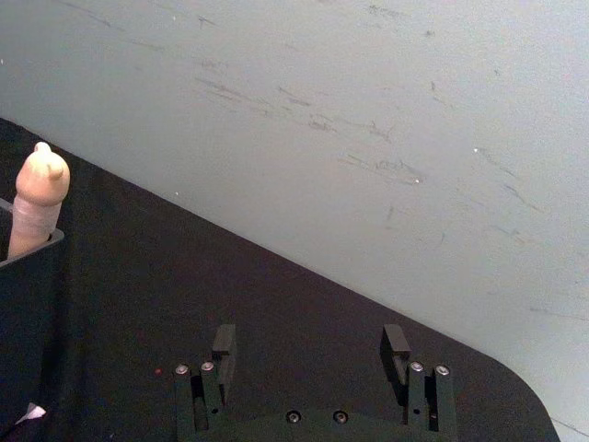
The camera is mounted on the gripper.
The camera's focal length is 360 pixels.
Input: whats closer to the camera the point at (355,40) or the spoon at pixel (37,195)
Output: spoon at pixel (37,195)
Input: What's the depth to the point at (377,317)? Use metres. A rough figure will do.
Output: 0.41
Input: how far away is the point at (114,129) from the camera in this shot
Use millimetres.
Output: 464
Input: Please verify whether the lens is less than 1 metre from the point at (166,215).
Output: Yes
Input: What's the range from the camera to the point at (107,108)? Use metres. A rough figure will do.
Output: 0.46
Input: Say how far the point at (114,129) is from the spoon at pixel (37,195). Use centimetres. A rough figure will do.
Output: 37
